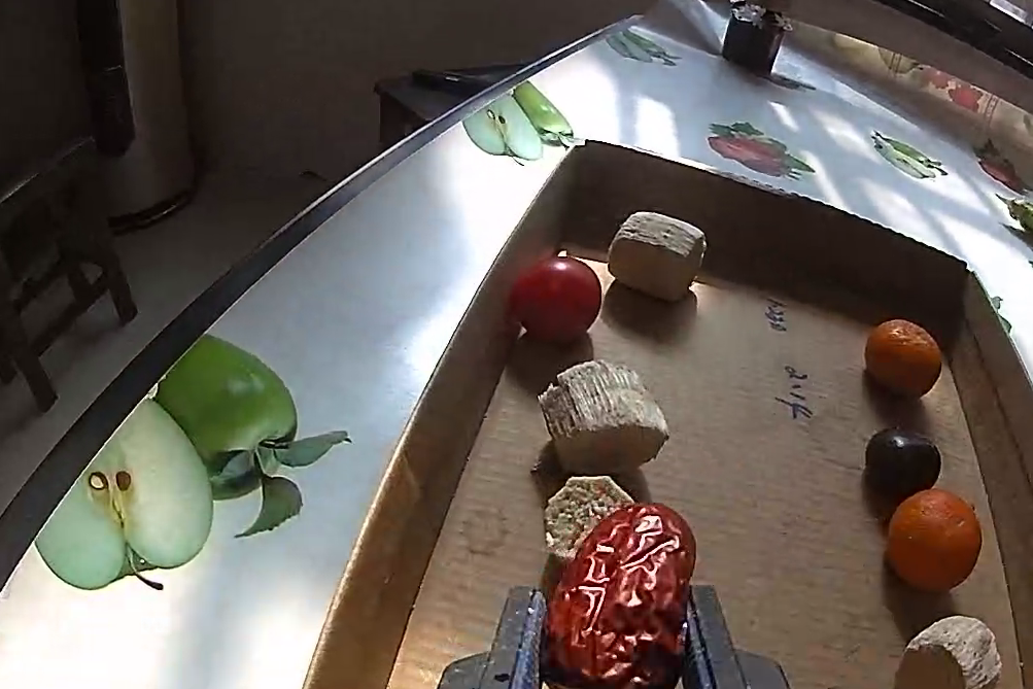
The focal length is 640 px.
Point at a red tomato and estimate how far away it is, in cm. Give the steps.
Location: (554, 299)
Edge pixels: (514, 281), (598, 316)
Size in pixels = √((598 − 514)² + (316 − 281)²) = 91 px
True size ≈ 3.1 cm
Depth = focal length × true size / size in pixels = 640 × 3.1 / 91 = 21.8 cm
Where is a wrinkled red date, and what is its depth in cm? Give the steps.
Location: (621, 611)
Edge pixels: (547, 603), (686, 620)
Size in pixels = √((686 − 547)² + (620 − 603)²) = 140 px
True size ≈ 2.5 cm
Depth = focal length × true size / size in pixels = 640 × 2.5 / 140 = 11.4 cm
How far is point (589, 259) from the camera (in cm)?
26.2
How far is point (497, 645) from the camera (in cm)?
9.7
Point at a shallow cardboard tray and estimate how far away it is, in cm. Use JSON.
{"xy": [781, 364], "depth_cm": 23.9}
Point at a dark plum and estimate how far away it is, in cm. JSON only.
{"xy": [901, 461], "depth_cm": 19.3}
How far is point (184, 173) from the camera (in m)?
1.423
